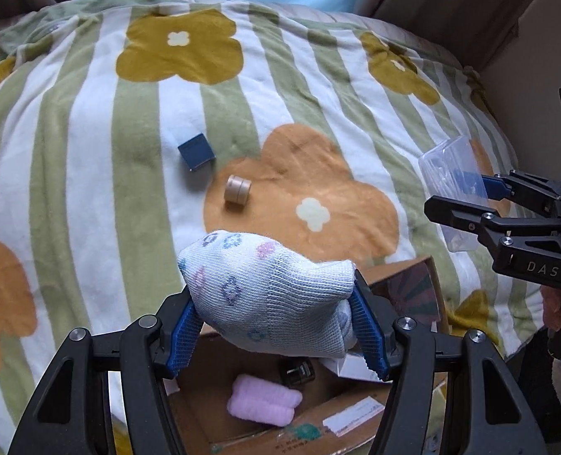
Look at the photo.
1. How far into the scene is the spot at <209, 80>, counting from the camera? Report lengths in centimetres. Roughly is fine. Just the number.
37
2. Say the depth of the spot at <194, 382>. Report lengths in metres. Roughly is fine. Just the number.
0.25
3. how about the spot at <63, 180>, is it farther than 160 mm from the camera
yes
